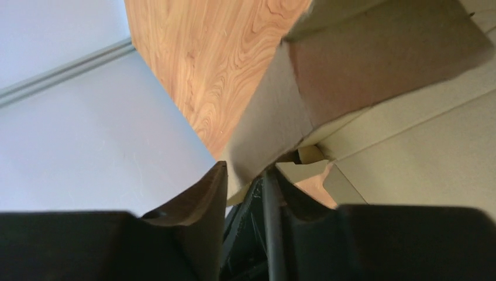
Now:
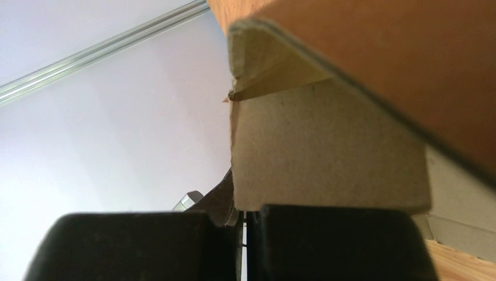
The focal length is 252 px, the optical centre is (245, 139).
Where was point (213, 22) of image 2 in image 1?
[141, 66]
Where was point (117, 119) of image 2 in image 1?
[30, 176]
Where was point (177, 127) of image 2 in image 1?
[109, 174]
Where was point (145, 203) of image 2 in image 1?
hidden
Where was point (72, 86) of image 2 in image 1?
out of view
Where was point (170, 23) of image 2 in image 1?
[91, 65]
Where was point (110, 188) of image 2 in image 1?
hidden
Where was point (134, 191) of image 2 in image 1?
hidden
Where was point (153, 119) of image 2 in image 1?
[79, 170]
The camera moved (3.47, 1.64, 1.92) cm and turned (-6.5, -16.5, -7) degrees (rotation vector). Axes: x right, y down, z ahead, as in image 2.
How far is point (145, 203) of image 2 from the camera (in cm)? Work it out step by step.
Match in image 1: hidden, so can't triangulate
Estimated depth ≈ 70.7 cm
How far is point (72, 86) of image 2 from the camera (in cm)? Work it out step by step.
Match in image 1: out of view, so can't triangulate
Estimated depth ≈ 73.3 cm
